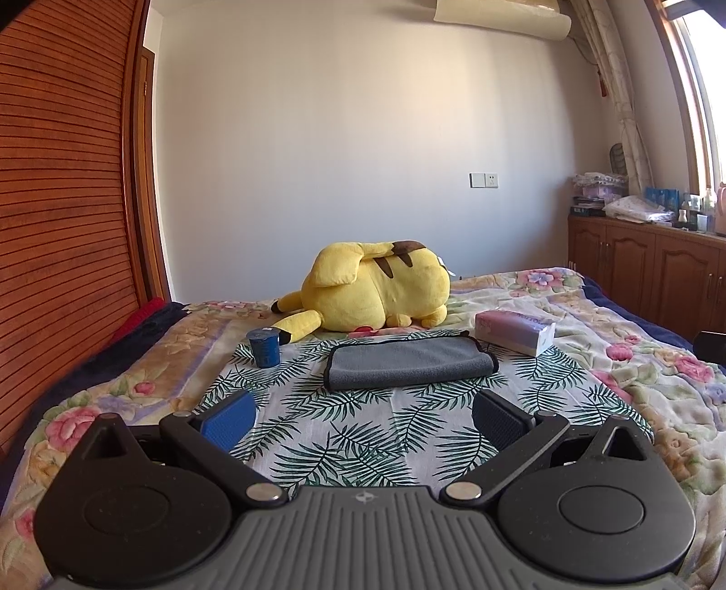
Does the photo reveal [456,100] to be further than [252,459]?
Yes

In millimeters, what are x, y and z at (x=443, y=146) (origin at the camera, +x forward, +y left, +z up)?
(1667, -423, 924)

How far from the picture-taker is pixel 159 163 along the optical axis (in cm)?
160.7

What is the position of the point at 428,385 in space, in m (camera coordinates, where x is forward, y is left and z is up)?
(0.529, -0.098, -0.115)

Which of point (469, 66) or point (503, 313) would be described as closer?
point (503, 313)

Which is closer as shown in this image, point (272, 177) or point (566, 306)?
point (566, 306)

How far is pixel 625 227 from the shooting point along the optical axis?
4.154 feet

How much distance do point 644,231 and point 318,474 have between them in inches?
64.59

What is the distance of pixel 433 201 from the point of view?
1760 mm

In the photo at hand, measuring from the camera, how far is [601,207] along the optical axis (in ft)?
4.820

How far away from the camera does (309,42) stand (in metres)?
1.444

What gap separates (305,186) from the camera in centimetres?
171.5

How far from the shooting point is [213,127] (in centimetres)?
157.3

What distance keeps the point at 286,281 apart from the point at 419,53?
1549 mm

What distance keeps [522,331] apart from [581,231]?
1.532m

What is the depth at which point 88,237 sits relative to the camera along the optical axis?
0.617m

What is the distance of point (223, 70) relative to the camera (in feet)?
4.791

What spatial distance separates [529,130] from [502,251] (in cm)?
78.2

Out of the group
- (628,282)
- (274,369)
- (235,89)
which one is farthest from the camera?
(235,89)

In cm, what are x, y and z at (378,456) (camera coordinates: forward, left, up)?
(38.0, -1.4, -17.0)

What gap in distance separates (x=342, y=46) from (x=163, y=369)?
185.7 cm

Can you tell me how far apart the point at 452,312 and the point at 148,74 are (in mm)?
2176

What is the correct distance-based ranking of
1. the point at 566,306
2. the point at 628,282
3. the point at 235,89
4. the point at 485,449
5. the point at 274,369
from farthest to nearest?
1. the point at 235,89
2. the point at 628,282
3. the point at 566,306
4. the point at 274,369
5. the point at 485,449
